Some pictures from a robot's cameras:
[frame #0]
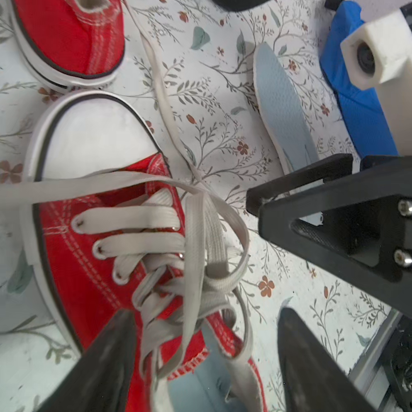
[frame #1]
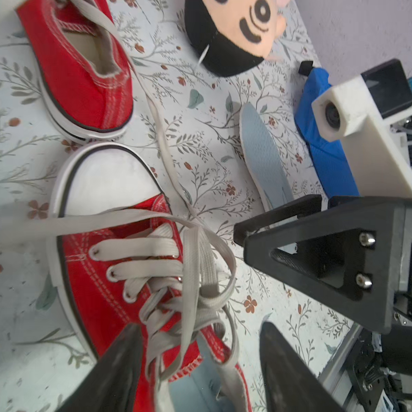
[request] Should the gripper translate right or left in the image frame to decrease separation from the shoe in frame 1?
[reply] Left.
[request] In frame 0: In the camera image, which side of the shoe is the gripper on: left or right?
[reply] Right.
